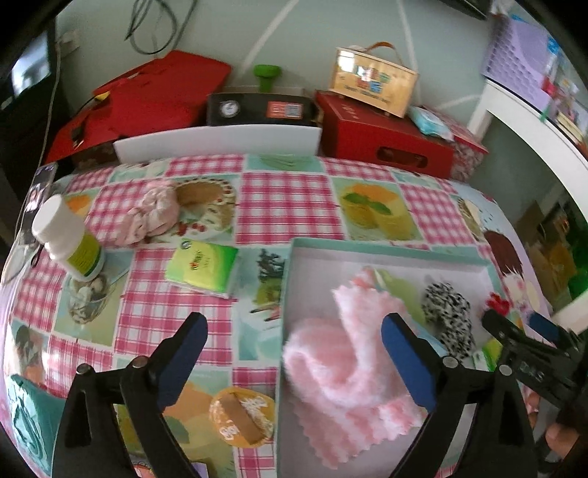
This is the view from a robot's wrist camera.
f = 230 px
the spot at pixel (354, 71)/the spot at pixel (316, 282) closer to camera - The spot at pixel (316, 282)
the spot at pixel (253, 288) to the spot at pixel (415, 349) dist - 160 mm
straight-line distance the spot at pixel (205, 230) to the spot at pixel (316, 282) - 134 mm
the spot at pixel (415, 349) distance from lens - 77 mm
range the spot at pixel (411, 167) to the spot at pixel (182, 425) - 588 mm
the spot at pixel (253, 288) depth - 210 mm
